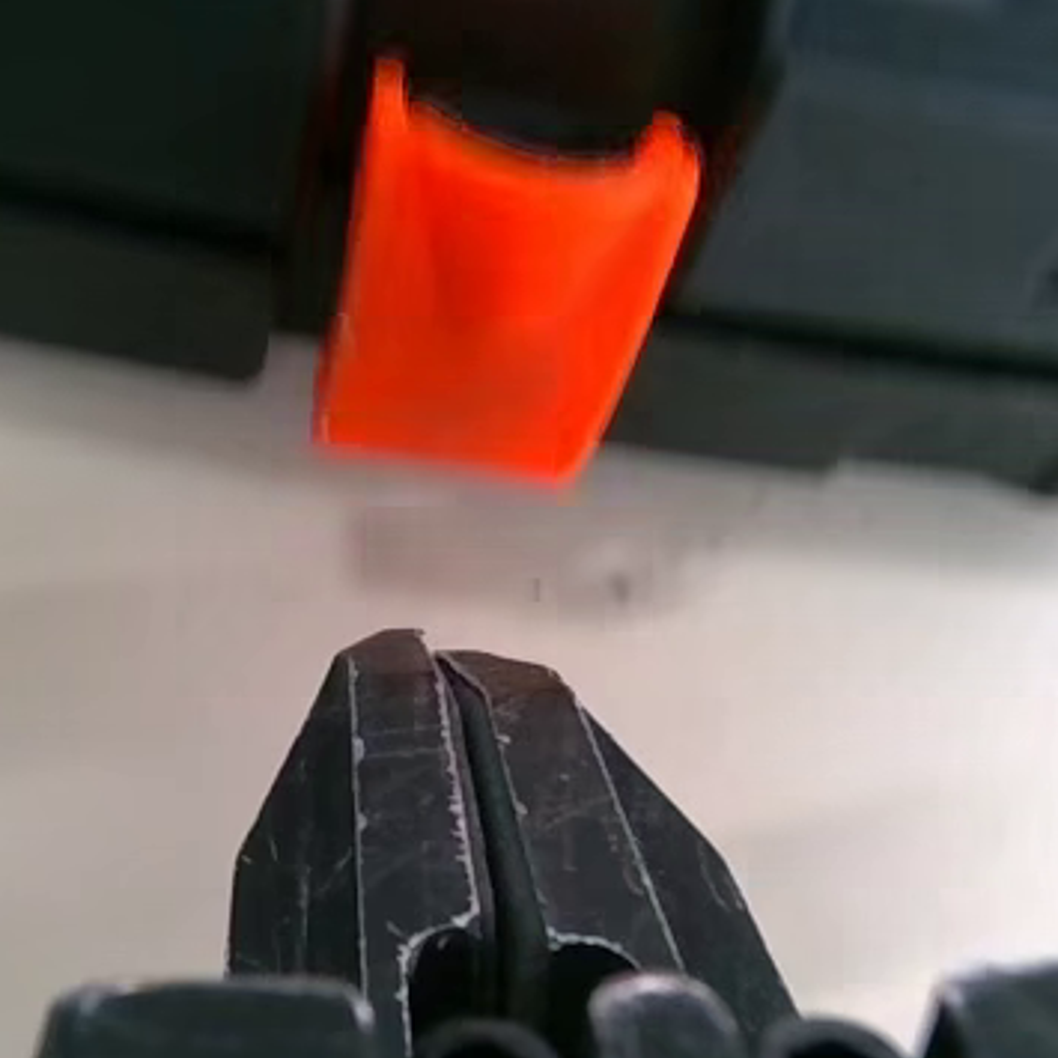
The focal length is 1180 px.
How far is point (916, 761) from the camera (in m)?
0.140
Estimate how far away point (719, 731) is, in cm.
13.6
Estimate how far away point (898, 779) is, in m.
0.138
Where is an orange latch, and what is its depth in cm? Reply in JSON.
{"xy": [508, 269], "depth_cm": 10.7}
